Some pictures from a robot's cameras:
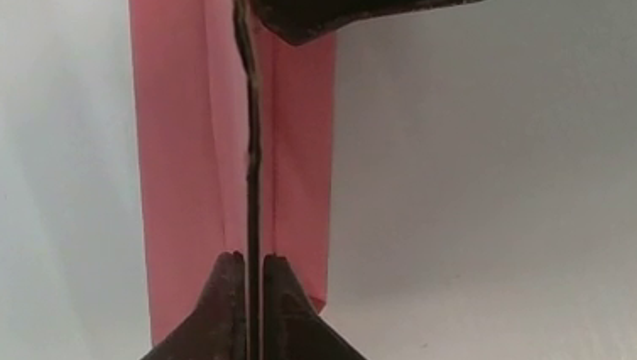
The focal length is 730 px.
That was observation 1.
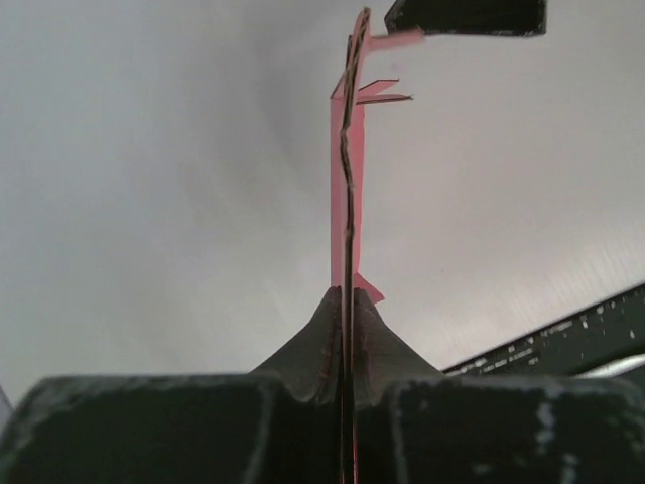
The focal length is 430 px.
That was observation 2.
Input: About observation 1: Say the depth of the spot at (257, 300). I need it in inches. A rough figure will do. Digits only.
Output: 5
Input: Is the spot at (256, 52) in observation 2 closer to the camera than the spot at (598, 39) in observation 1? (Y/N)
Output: N
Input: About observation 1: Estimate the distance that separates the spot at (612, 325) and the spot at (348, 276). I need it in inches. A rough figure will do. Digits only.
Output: 3
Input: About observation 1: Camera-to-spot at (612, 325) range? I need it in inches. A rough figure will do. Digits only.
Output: 8
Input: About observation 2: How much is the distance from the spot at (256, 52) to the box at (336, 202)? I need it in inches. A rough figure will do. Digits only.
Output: 6
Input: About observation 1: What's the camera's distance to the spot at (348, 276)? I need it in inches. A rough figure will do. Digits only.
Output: 10
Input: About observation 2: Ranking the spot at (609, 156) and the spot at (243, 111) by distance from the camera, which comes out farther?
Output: spot at (243, 111)
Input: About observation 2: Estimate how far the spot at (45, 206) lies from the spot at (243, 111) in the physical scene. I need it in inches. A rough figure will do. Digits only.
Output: 9
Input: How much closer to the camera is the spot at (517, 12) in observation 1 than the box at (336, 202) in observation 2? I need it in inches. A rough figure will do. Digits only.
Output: 8
